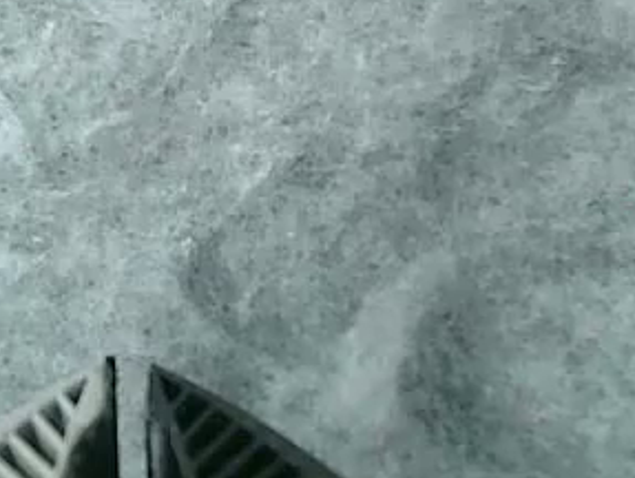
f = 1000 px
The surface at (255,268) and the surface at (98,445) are 2 in apart.
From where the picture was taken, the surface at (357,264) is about 6 in away.
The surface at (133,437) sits 6 in from the camera.
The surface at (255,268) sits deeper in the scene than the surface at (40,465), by 2 in.
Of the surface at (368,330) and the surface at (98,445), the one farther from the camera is the surface at (368,330).
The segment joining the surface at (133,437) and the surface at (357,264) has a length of 2 in.
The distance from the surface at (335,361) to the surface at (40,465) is 2 in.
